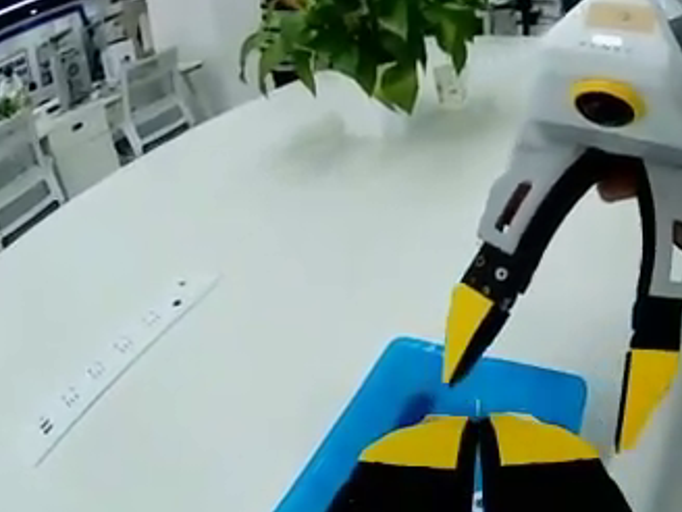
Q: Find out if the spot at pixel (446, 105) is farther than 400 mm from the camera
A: yes
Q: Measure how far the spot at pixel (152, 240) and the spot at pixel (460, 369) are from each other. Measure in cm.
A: 50.9 cm
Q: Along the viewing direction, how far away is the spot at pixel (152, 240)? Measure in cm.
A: 58.4 cm
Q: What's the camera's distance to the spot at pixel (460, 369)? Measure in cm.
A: 19.8 cm
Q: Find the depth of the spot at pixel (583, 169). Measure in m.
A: 0.173 m
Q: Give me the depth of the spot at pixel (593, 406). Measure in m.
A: 0.242 m
